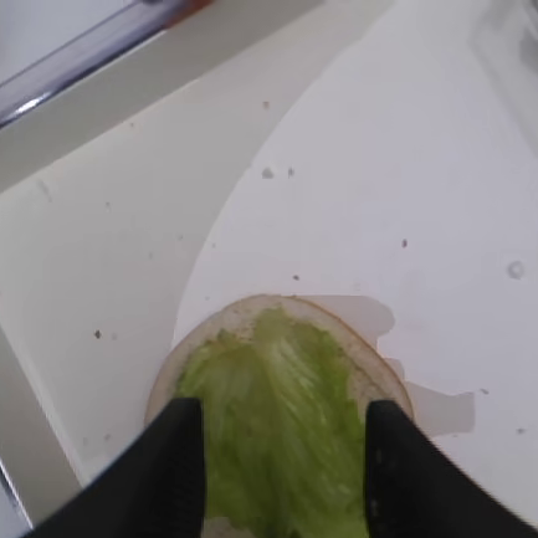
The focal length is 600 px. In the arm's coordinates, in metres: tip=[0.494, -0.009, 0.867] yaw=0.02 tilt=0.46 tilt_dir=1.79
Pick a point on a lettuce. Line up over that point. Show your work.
Lettuce: at (280, 462)
Going straight down, the gripper lands at: (302, 376)
Offset right in the picture ≈ -0.005 m
Offset up in the picture ≈ -0.025 m
Picture right, in the arm's axes = (cos(yaw), sin(yaw)) = (cos(0.02), sin(0.02)) = (1.000, 0.020)
Picture up, in the arm's axes = (-sin(yaw), cos(yaw)) = (-0.020, 1.000)
Move = offset right × picture right + offset up × picture up = -0.005 × (1.000, 0.020) + (-0.025) × (-0.020, 1.000) = (-0.005, -0.025) m
Goal = tip + move = (0.494, -0.009) + (-0.005, -0.025) = (0.489, -0.034) m
Distance to move = √((-0.005)² + (-0.025)²) = 0.025 m
Lined up before moving (within 0.02 m)? 0.025 ≥ 0.02, so no
